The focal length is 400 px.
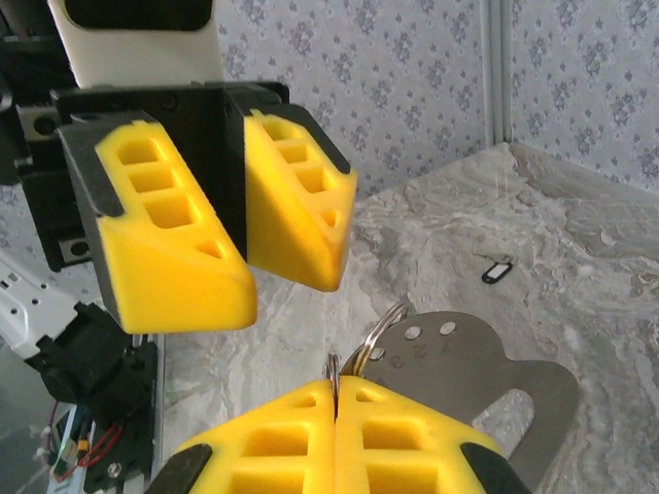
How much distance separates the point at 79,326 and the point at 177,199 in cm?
39.9

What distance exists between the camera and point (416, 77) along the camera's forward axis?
2.454 ft

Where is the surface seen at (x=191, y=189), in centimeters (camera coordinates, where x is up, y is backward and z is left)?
(1.5, -10.2, 3.6)

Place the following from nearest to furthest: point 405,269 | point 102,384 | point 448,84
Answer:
point 102,384
point 405,269
point 448,84

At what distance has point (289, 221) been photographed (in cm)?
12.2

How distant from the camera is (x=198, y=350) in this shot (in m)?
0.553

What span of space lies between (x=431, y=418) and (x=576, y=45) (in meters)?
0.739

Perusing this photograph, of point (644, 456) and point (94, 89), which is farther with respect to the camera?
point (644, 456)

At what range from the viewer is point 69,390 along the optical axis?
40.3cm

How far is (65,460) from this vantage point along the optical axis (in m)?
0.447

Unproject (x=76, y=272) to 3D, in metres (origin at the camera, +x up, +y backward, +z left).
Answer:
(-0.044, -0.712, 0.454)

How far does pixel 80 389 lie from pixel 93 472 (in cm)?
9.7

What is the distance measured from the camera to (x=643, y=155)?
0.582 m

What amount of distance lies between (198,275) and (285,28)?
0.656 m

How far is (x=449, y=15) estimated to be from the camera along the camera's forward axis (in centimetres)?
71.2

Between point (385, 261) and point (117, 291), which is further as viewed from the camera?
point (385, 261)

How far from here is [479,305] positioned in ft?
1.601
